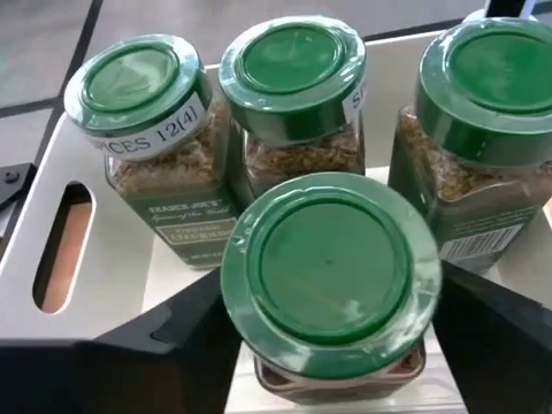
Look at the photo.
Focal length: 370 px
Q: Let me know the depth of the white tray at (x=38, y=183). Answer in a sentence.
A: The depth of the white tray at (x=38, y=183) is 14.9 cm.
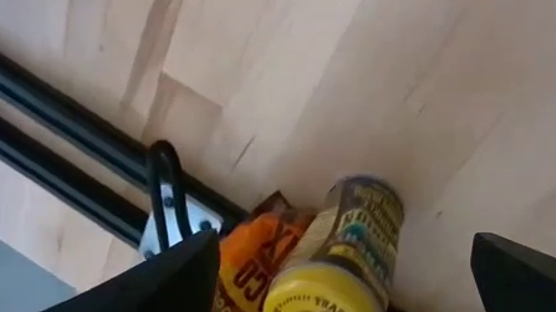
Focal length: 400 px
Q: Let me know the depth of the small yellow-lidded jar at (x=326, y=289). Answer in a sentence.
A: The depth of the small yellow-lidded jar at (x=326, y=289) is 15.5 cm.
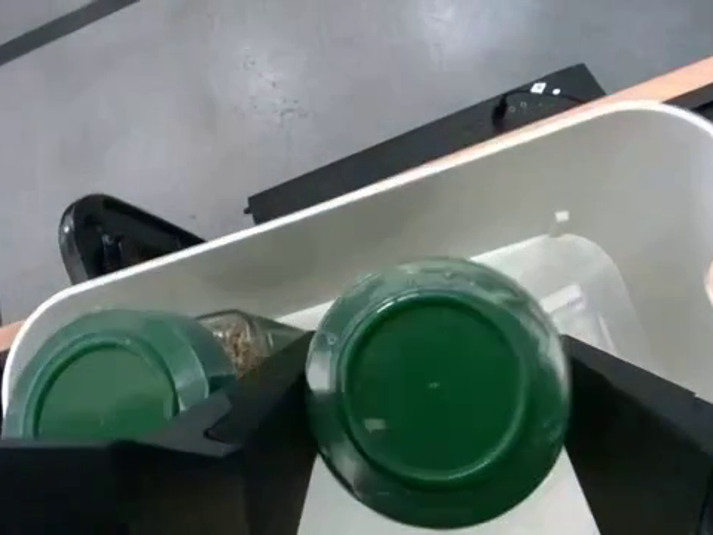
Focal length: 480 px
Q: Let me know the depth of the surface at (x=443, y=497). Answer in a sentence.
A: The depth of the surface at (x=443, y=497) is 7.6 cm.
